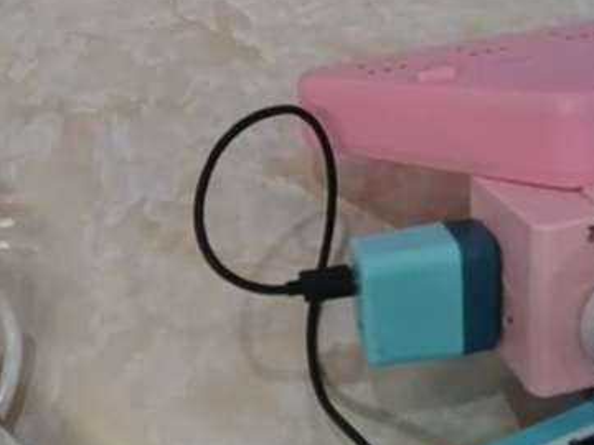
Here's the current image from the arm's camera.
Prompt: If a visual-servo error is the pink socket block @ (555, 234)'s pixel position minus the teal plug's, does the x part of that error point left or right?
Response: right

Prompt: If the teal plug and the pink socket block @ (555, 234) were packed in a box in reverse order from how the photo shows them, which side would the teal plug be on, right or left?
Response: right

